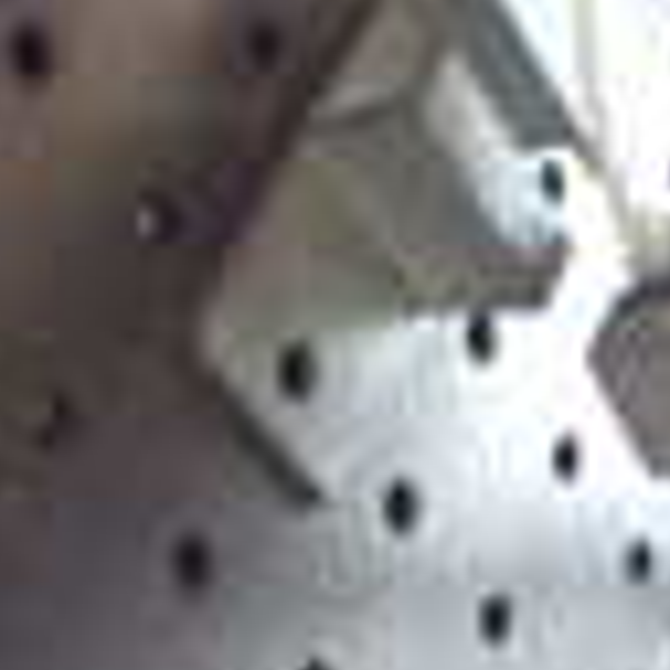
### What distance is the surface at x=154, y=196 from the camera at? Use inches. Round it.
6

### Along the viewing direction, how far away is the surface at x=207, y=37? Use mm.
147

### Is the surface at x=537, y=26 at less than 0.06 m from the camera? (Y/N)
N

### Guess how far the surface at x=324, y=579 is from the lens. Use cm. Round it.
16

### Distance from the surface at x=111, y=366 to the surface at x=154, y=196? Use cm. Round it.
2

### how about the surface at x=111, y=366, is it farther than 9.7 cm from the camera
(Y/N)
Y

